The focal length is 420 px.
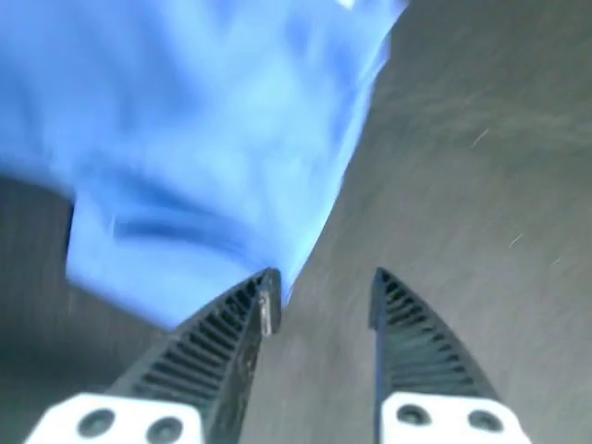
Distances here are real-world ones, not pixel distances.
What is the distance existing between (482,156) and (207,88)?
0.17m

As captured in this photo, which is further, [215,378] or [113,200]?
[113,200]

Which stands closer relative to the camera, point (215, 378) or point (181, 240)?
point (215, 378)

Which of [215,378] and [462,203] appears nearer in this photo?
[215,378]

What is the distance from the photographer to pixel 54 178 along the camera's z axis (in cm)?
22.5

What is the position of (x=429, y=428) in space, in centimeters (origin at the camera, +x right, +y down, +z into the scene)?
(2.4, 3.7, 7.3)

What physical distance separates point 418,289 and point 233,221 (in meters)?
0.12

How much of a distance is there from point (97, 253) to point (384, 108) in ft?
0.59

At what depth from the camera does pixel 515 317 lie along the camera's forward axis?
27.0cm

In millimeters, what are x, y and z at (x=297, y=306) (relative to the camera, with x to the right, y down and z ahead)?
(4, 54, 251)

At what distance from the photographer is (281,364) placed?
0.25m

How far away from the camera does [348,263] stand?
0.25 metres

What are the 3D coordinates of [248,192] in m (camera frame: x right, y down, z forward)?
(-0.024, -0.014, 0.238)

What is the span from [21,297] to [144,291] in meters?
0.07

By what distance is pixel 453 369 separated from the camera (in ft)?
0.29

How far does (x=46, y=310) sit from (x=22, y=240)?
0.134 ft

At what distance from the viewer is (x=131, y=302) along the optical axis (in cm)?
23.8

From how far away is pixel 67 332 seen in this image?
0.773 ft

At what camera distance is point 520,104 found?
0.826 ft

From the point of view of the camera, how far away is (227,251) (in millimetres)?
241

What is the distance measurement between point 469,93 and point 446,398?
0.698 ft
